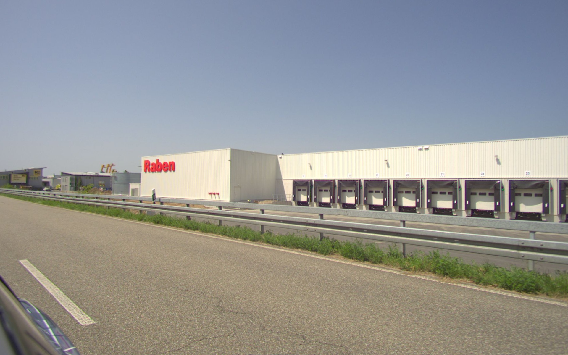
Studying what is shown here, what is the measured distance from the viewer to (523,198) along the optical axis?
31.3m

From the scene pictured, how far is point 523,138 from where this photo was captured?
103 feet

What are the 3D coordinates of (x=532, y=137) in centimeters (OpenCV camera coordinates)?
(2646, -395, 3087)

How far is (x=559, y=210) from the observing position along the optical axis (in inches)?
1156

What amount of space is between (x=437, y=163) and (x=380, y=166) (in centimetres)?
696

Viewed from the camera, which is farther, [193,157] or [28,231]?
[193,157]

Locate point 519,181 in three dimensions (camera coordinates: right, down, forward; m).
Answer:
(25.09, 0.54, 30.85)

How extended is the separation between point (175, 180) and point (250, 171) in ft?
46.3

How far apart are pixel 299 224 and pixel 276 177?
85.5 feet

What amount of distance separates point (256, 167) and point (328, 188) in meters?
11.8

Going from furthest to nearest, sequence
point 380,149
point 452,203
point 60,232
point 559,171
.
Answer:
point 380,149 > point 452,203 > point 559,171 > point 60,232

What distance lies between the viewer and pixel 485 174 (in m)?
33.3

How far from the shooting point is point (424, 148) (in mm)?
37146

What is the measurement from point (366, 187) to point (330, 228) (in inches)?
776

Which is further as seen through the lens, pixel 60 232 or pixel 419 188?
pixel 419 188

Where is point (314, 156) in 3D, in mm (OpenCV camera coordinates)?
(5536, -3107, 46772)

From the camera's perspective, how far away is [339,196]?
4310cm

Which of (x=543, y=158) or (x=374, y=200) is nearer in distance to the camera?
(x=543, y=158)

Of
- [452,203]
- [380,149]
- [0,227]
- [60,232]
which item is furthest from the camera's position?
[380,149]

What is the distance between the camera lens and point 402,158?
3865 cm

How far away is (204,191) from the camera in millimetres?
45738

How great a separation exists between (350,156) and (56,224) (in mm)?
37260

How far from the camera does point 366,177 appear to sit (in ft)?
136
